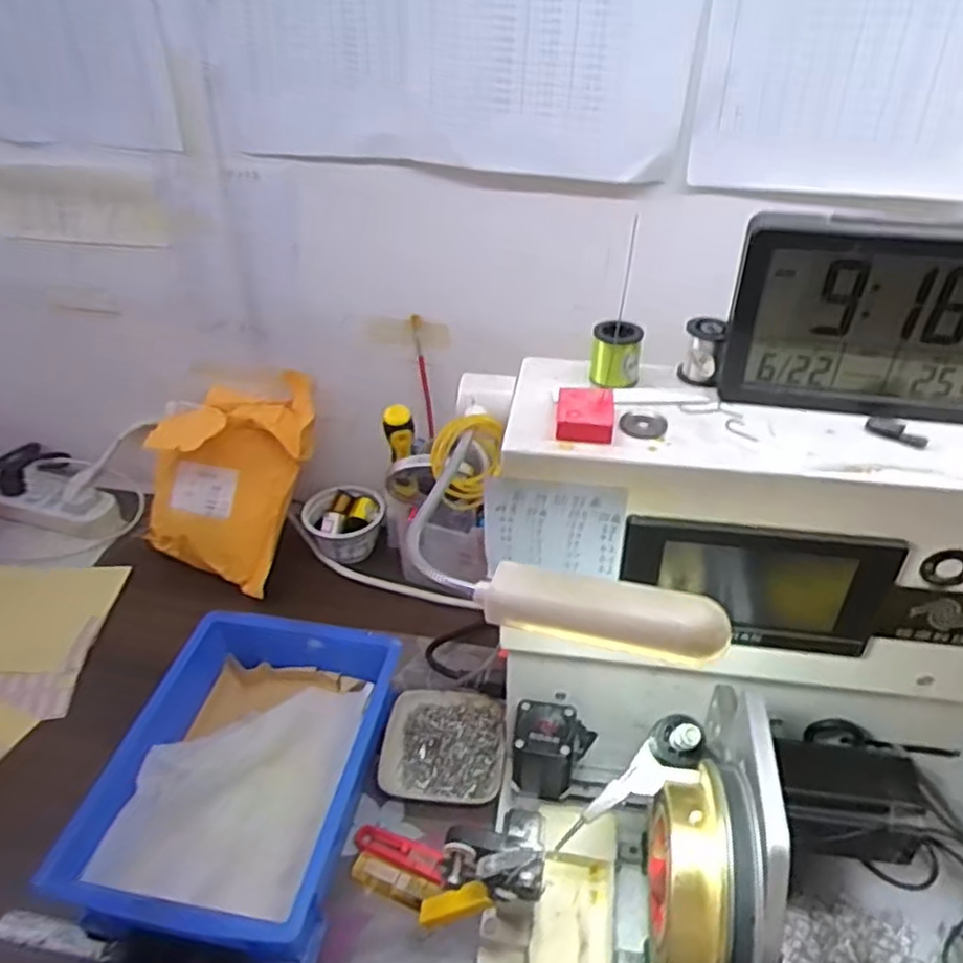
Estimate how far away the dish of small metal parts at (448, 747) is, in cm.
62.4
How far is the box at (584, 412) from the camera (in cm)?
39.7
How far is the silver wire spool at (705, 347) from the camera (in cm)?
42.5
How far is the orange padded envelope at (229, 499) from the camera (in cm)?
77.4
